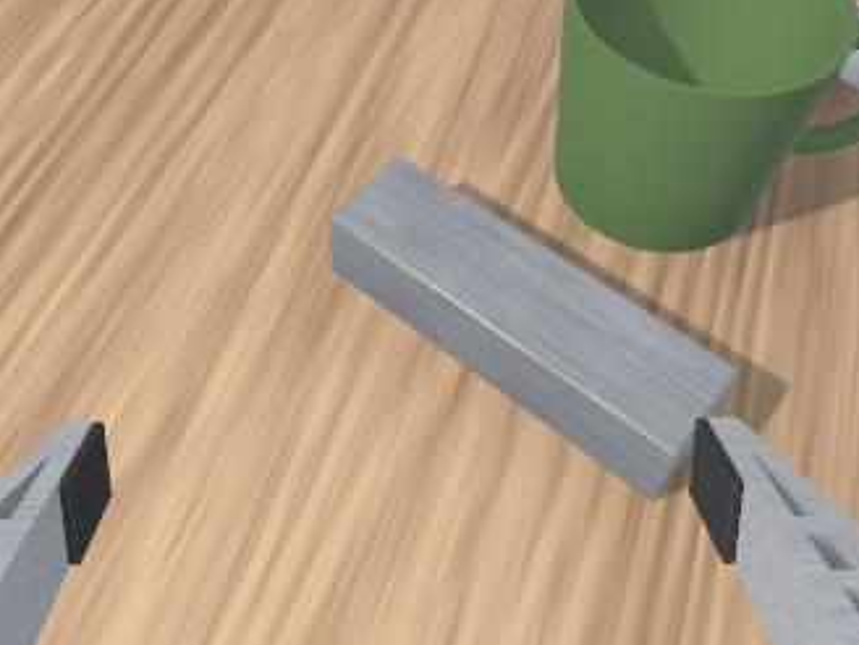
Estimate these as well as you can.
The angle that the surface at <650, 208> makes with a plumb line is 6 degrees.
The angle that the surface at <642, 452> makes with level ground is 89 degrees.
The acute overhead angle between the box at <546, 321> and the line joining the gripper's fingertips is 41 degrees.
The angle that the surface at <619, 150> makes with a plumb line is 5 degrees.
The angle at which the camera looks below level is 57 degrees.
